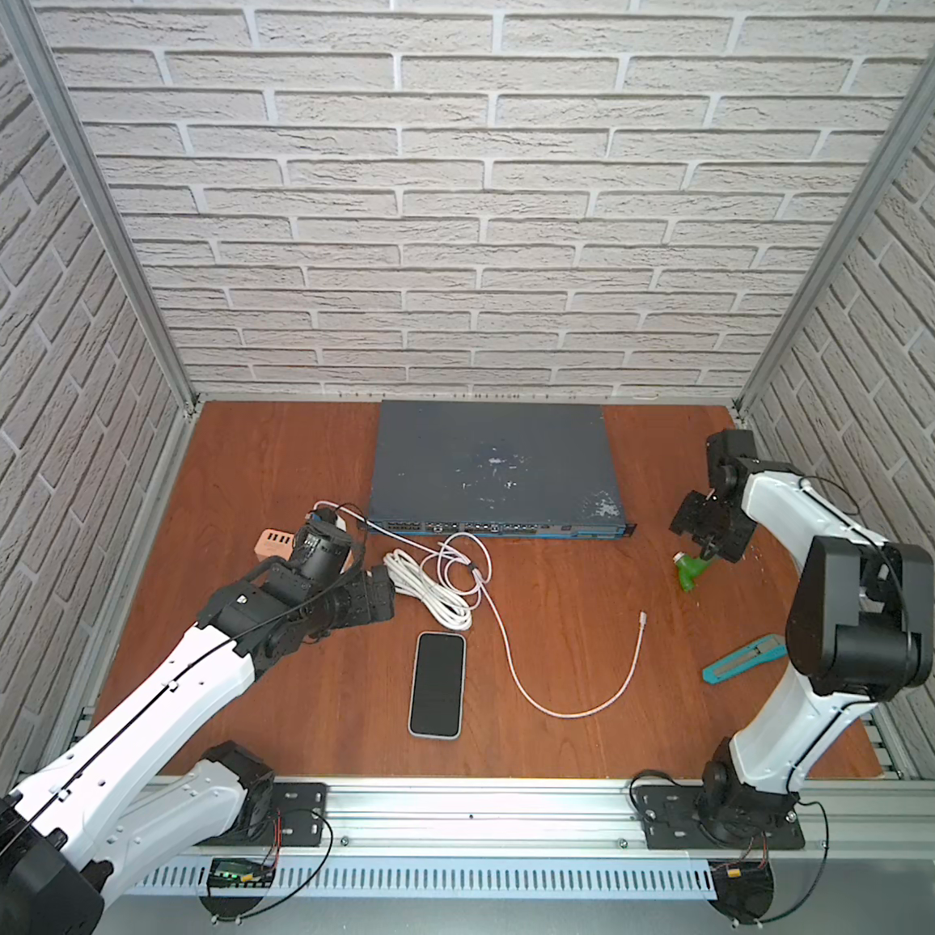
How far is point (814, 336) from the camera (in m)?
1.060
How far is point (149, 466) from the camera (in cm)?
113.3
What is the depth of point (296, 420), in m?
1.198
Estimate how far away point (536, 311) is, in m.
1.099
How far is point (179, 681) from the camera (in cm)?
48.6
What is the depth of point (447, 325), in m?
1.122
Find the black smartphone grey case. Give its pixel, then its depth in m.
(437, 707), 0.836 m
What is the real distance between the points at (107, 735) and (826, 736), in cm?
64.1
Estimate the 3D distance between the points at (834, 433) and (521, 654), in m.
0.654
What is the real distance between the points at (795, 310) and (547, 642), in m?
0.752
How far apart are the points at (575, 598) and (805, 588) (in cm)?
45.0
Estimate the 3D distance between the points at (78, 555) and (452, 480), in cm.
60.9
